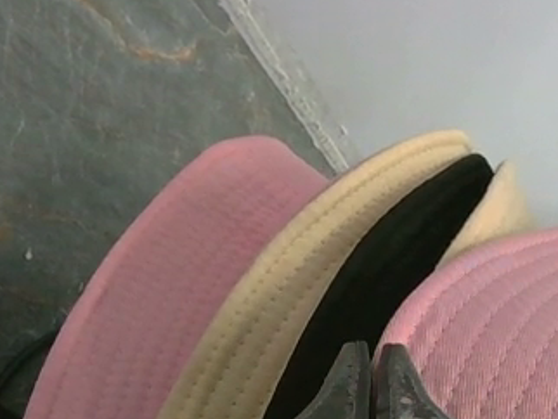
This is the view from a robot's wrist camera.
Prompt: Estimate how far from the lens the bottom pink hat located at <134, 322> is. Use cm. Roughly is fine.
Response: 22 cm, roughly.

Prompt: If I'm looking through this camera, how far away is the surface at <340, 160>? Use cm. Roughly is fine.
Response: Looks like 66 cm.

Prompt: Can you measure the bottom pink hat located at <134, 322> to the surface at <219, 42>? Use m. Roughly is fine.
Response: Roughly 0.33 m.

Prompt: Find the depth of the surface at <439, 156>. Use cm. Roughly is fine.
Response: The surface at <439, 156> sits about 22 cm away.

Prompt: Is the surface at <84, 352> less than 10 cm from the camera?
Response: No.

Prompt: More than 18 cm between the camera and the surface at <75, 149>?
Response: Yes.

